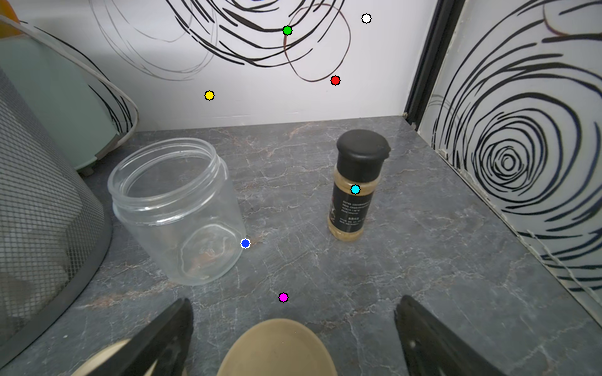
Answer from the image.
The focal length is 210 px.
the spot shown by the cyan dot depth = 0.179 metres
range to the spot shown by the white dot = 0.365 metres
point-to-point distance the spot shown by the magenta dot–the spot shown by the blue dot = 0.071 metres
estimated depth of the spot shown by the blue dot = 0.233 metres
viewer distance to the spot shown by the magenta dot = 0.190 metres
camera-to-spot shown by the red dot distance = 0.425 metres
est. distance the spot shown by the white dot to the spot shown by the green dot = 0.138 metres
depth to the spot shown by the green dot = 0.375 metres
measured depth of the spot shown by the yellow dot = 0.435 metres
